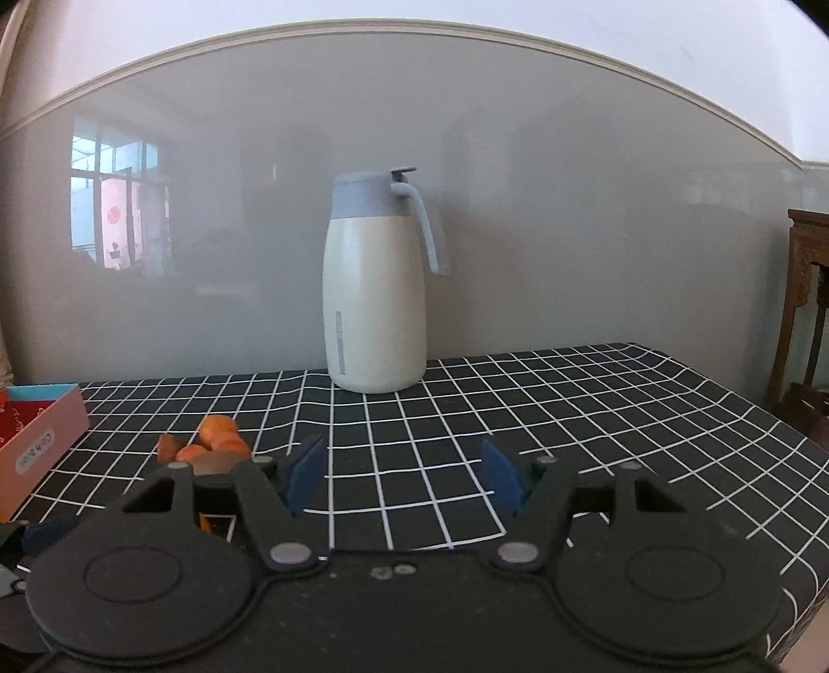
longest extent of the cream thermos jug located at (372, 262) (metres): 0.252
